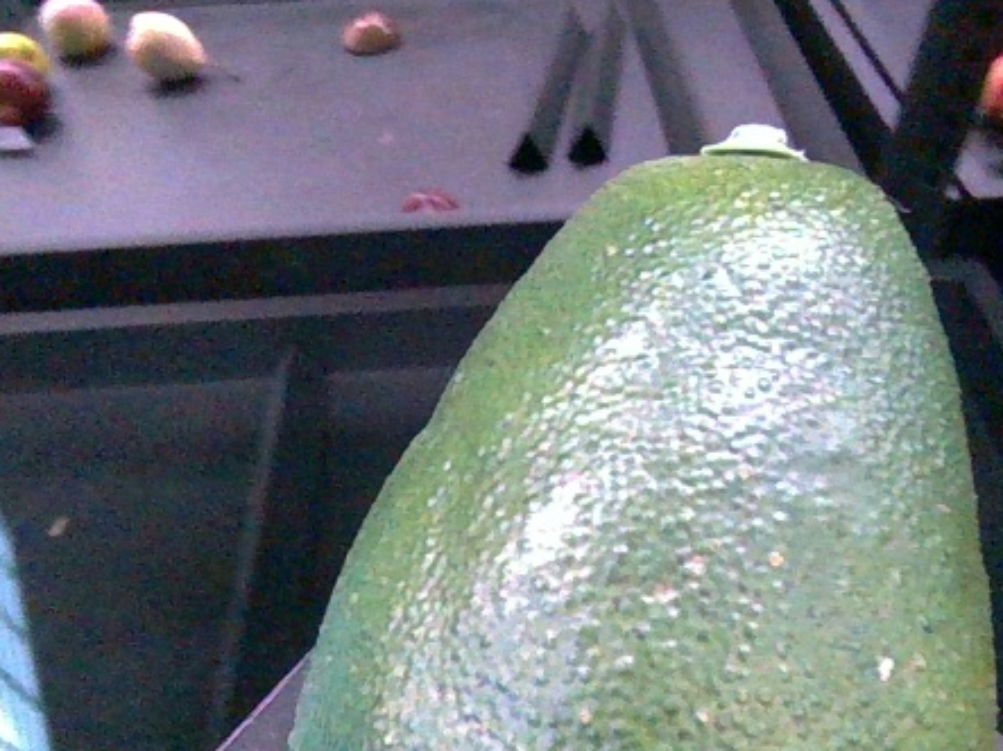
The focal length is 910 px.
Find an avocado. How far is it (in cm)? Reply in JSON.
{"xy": [664, 584], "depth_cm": 6.0}
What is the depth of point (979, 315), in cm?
72.9
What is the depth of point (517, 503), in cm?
6.4
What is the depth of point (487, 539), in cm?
6.3
